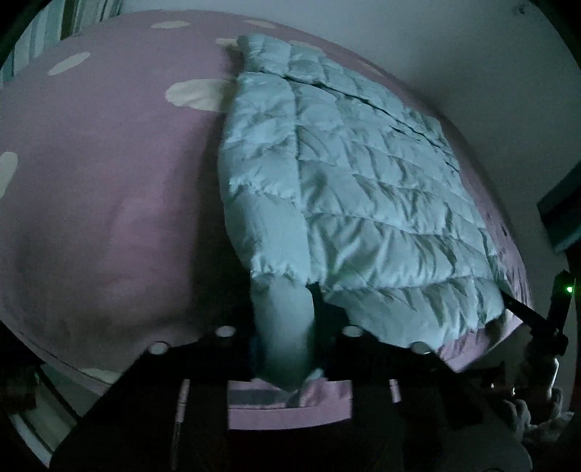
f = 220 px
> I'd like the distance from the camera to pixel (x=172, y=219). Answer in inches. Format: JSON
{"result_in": 5.1}
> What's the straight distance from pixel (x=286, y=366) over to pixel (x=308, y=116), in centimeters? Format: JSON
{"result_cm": 21.5}
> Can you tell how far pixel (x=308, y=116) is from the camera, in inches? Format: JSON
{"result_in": 8.0}
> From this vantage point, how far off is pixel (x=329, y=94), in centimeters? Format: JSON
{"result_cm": 24.7}
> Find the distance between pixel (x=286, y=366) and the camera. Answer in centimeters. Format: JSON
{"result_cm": 7.6}
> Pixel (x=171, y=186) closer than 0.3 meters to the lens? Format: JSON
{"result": true}
